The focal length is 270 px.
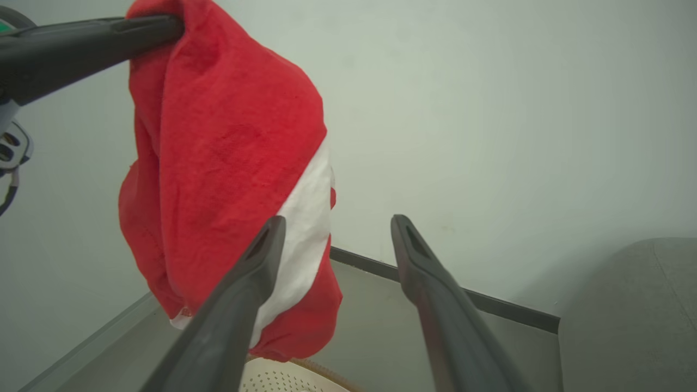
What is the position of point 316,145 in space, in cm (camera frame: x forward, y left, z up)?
(15.3, 1.8, 2.9)

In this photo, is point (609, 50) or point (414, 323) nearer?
point (609, 50)

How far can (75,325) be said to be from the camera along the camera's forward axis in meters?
0.54

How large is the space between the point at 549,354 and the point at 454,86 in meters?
0.56

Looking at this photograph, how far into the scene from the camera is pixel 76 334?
1.782ft

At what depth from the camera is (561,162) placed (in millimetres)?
414

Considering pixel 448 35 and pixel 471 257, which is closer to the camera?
pixel 448 35

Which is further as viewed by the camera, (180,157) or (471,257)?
(471,257)

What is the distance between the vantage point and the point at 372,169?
1.954 ft

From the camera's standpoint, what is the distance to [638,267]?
33.0 centimetres

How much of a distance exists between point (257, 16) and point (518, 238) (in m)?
0.70

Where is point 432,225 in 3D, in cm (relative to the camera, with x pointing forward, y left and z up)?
(58.7, -18.6, -6.5)

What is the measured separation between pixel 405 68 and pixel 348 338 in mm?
564

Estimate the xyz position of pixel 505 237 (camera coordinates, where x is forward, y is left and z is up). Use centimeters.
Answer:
(51.7, -31.0, -8.2)

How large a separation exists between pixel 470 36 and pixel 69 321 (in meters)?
0.93

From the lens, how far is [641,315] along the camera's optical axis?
280 millimetres

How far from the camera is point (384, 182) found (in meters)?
0.60

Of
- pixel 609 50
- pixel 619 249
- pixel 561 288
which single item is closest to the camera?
pixel 609 50

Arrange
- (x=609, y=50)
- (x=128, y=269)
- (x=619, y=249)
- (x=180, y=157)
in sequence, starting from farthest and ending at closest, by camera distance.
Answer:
(x=128, y=269)
(x=619, y=249)
(x=609, y=50)
(x=180, y=157)

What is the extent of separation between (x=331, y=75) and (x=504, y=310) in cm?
63.6

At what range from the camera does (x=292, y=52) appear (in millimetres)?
556

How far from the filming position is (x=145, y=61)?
13.7 cm

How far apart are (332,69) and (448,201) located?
35.4 cm
